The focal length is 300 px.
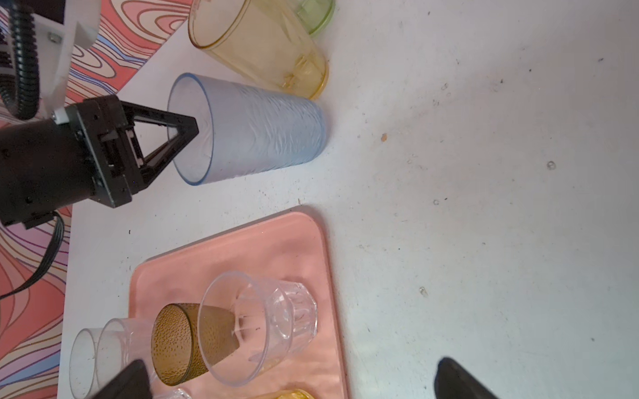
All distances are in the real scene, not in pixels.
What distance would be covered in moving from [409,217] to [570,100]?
0.435 ft

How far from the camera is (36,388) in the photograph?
594 millimetres

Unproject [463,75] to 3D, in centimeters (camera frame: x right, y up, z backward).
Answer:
(12.1, 9.9, -27.3)

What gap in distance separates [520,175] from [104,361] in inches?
18.71

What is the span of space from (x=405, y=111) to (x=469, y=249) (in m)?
0.128

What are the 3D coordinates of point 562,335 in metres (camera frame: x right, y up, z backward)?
(0.155, -0.083, -0.211)

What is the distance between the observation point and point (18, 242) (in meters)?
0.636

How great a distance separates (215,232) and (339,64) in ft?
0.842

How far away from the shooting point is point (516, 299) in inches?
8.91

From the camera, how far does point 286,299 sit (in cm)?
25.6

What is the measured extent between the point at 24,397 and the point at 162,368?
610 millimetres

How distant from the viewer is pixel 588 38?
0.235 meters

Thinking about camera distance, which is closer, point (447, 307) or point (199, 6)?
point (447, 307)

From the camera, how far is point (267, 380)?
314 mm

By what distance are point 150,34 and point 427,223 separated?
66.1cm

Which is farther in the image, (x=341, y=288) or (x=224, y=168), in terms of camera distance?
(x=341, y=288)

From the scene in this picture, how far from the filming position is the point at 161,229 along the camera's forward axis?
1.559ft

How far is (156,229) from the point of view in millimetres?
481

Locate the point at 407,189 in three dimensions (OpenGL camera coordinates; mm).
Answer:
(77, 8, -279)

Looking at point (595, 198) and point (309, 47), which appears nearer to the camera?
point (595, 198)

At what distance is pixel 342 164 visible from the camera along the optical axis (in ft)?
1.044

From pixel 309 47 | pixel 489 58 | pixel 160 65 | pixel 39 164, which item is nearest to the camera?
pixel 39 164

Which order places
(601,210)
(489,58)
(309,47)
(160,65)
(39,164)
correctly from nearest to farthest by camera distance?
(39,164) → (601,210) → (489,58) → (309,47) → (160,65)
